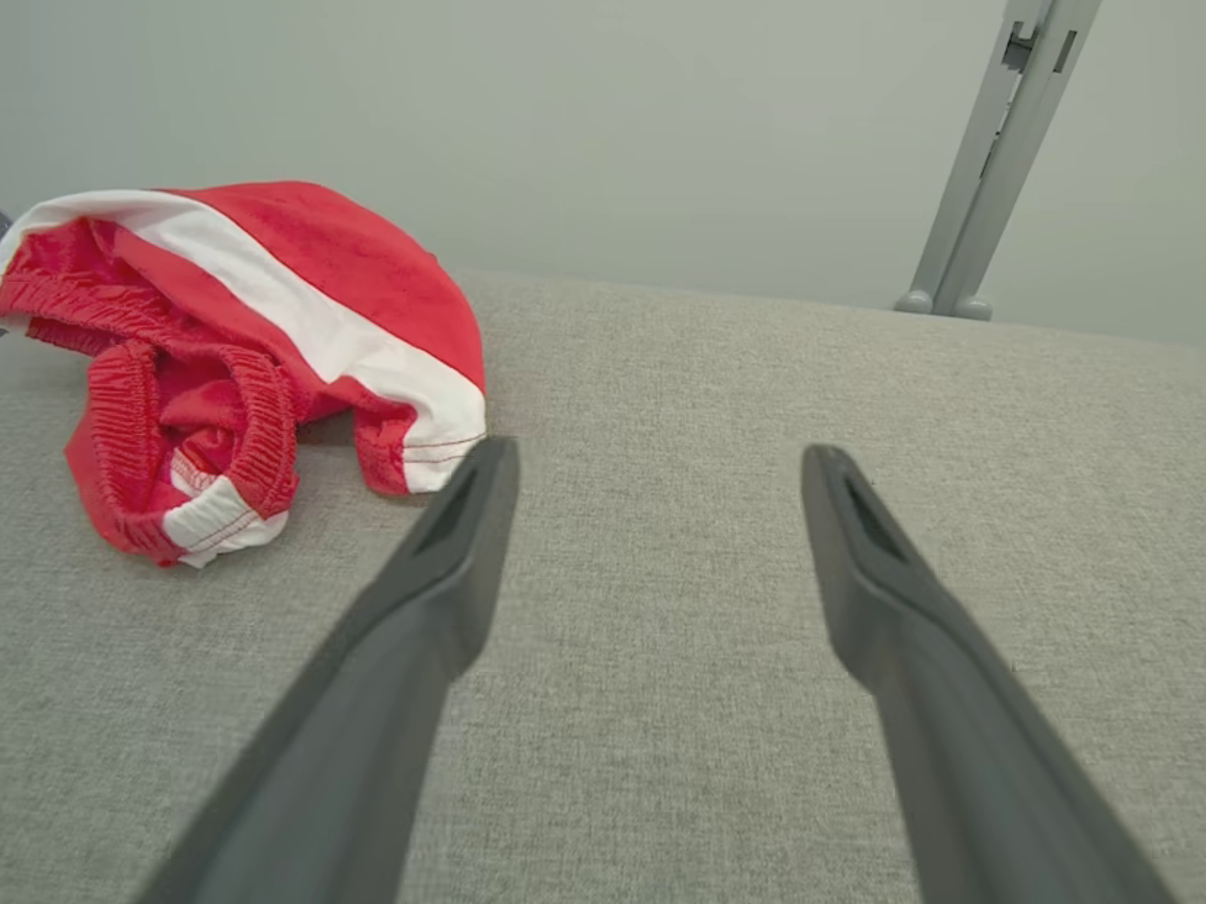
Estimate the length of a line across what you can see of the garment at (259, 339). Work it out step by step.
Actual span ≈ 13.5 cm
Endpoints: (88, 395), (448, 279)
Apparent span = √((448 − 88)² + (395 − 279)²) = 378 px
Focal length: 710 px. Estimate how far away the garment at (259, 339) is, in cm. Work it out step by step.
Depth = focal length × actual span / apparent span = 710 × 13.5 / 378 = 25.4 cm
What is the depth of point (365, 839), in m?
0.061
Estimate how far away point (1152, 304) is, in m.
0.729
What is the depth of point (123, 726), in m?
0.189
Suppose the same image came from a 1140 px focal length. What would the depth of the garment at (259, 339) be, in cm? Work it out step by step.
Depth = focal length × actual span / apparent span = 1140 × 13.5 / 378 = 40.7 cm
